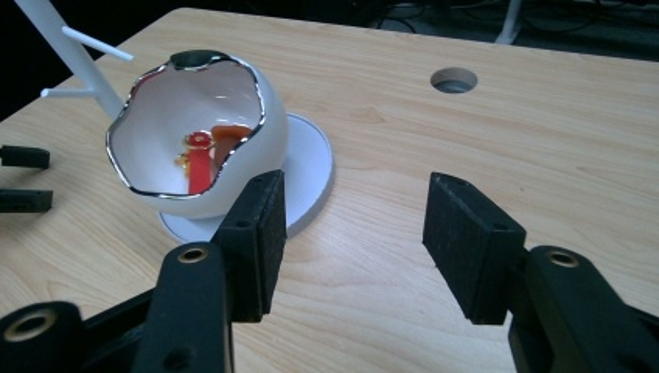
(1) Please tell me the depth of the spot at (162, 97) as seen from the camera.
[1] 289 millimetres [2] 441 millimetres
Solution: 1
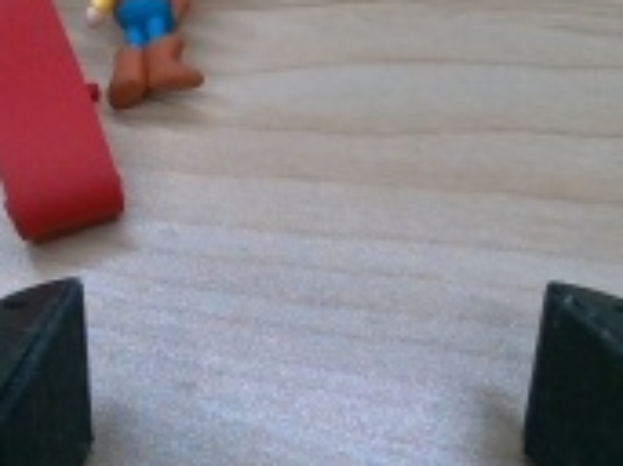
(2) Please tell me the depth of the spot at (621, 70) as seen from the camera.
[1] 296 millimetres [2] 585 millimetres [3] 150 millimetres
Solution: 3
